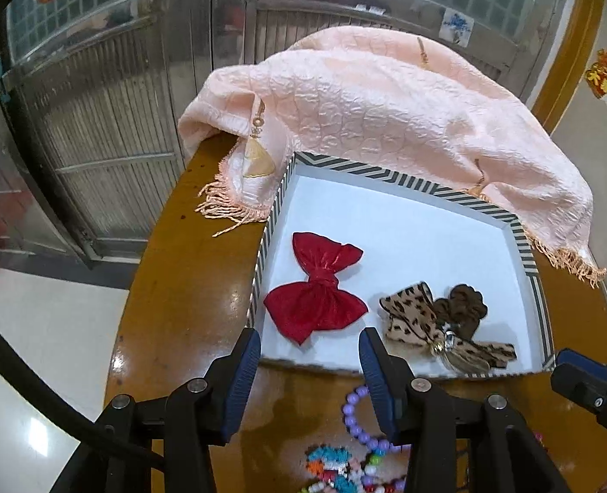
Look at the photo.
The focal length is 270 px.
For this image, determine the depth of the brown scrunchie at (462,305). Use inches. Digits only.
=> 8.8
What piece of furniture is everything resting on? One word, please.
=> Table
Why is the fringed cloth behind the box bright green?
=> It isn't green; it's pale pink.
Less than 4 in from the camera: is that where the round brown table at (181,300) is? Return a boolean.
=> False
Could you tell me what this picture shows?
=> A robot gripper faces a shallow white box holding hair bows, with beaded jewellery in front of it and a pink fringed cloth behind it.
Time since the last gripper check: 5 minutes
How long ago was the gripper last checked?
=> 5 minutes ago
